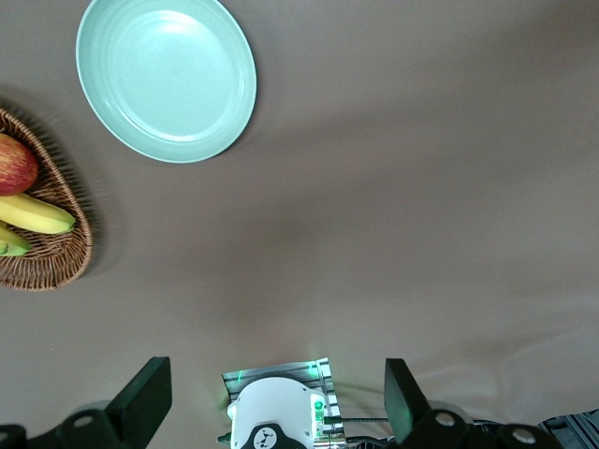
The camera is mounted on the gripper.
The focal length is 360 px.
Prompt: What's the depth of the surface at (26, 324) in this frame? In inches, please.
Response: 23.4 inches

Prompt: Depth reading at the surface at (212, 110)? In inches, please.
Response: 17.5 inches

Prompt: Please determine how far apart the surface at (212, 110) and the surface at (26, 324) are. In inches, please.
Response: 19.0 inches

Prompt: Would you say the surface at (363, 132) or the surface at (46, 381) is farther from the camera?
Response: The surface at (46, 381)

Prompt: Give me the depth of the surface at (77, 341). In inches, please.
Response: 24.3 inches

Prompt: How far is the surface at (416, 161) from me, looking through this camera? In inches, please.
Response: 19.2 inches

